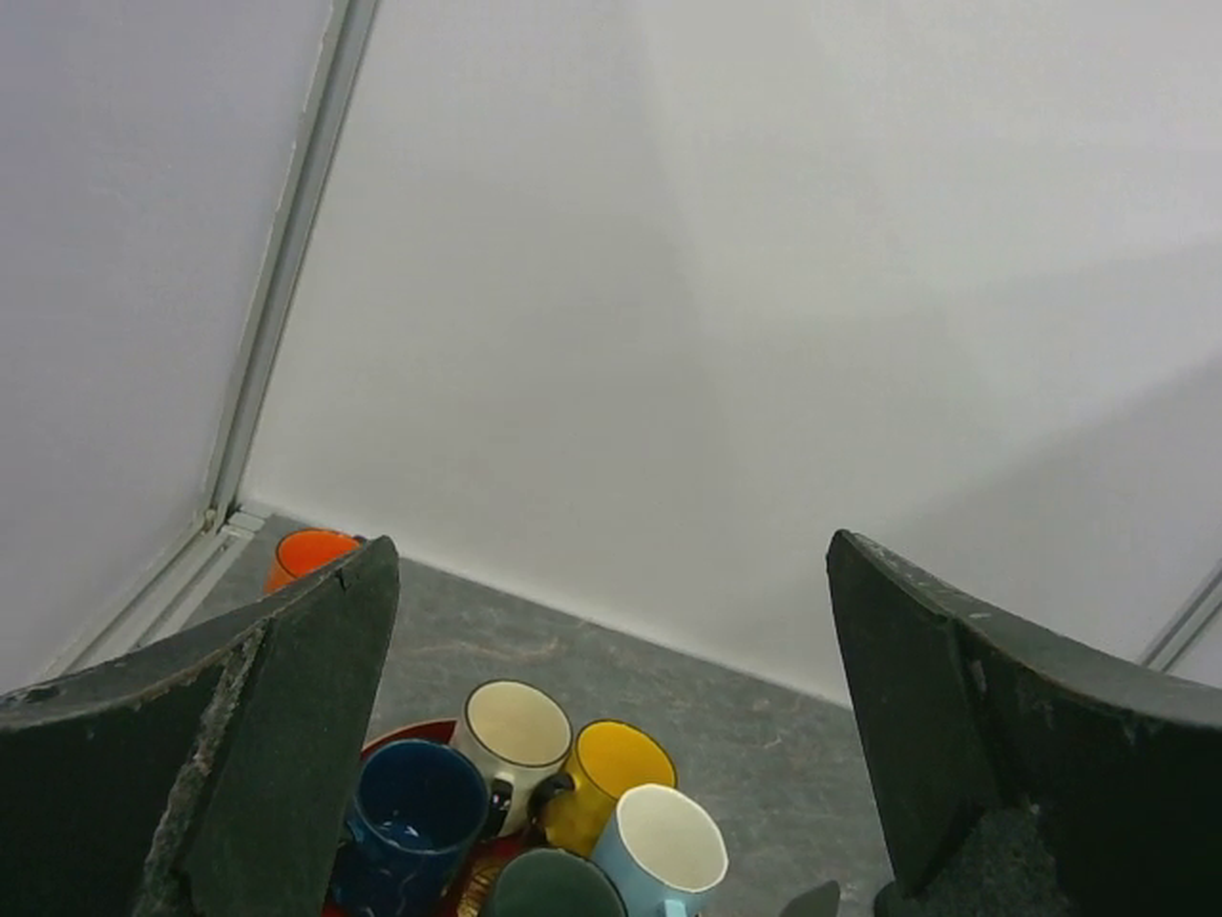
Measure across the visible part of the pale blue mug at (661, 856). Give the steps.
Physical span ~ 8.0 cm
Edges: (606, 829), (717, 885)
Span in pixels = sqrt((717 - 606)**2 + (885 - 829)**2) = 124 px
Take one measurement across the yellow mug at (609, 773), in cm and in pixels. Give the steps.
Physical span ~ 11.3 cm
Edges: (539, 828), (652, 740)
Span in pixels = sqrt((652 - 539)**2 + (828 - 740)**2) = 143 px
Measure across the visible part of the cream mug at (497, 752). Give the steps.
Physical span ~ 7.4 cm
Edges: (456, 727), (542, 780)
Span in pixels = sqrt((542 - 456)**2 + (780 - 727)**2) = 101 px
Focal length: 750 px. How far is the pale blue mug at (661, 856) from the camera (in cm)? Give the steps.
Distance = focal length * physical span / span in pixels = 750 * 8.0 / 124 = 48.4 cm
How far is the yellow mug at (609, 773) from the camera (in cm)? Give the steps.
Distance = focal length * physical span / span in pixels = 750 * 11.3 / 143 = 59.3 cm
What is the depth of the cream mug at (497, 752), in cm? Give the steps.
Distance = focal length * physical span / span in pixels = 750 * 7.4 / 101 = 55.0 cm
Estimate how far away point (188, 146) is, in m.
0.502
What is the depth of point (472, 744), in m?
0.543
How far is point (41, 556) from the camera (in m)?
0.503
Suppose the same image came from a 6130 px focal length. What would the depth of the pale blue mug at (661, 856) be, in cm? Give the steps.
Distance = focal length * physical span / span in pixels = 6130 * 8.0 / 124 = 395.5 cm
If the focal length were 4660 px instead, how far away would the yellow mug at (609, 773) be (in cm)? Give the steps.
Distance = focal length * physical span / span in pixels = 4660 * 11.3 / 143 = 368.2 cm
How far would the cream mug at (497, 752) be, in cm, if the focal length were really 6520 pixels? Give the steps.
Distance = focal length * physical span / span in pixels = 6520 * 7.4 / 101 = 477.7 cm
